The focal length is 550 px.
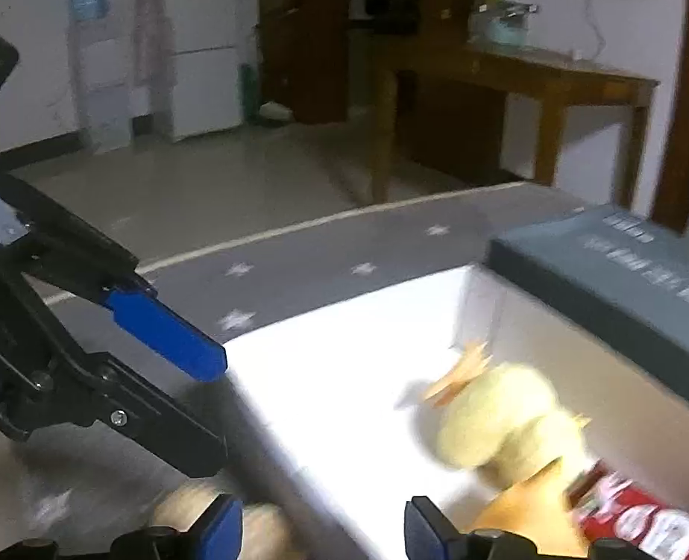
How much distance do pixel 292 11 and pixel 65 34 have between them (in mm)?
1576

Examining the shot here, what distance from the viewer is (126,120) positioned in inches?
137.72

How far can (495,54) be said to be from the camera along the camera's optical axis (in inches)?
64.03

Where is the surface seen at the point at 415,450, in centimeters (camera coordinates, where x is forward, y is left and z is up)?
(30.8, -4.2, -9.8)

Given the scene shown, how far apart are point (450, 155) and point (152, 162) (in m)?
1.717

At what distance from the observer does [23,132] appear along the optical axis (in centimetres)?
323.2

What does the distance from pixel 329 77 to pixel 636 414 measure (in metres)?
3.840

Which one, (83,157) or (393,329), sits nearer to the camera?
(393,329)

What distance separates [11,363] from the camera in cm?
13.4

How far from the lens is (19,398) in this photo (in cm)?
13.3

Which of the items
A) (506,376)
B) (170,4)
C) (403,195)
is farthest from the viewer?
(170,4)

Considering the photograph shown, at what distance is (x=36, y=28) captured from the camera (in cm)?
298.7

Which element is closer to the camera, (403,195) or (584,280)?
(584,280)

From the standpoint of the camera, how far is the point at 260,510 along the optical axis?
22.8cm

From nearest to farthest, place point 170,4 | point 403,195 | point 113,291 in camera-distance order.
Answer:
point 113,291 < point 403,195 < point 170,4

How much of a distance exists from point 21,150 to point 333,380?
12.467ft

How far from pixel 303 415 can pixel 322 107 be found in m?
3.782

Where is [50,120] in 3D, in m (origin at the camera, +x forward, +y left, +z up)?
(3.321, 1.976, 1.170)

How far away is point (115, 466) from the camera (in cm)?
28.8

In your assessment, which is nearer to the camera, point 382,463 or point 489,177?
point 382,463

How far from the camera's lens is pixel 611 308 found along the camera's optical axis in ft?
1.078

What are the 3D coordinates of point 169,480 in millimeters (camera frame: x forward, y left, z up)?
(284, 98, -110)
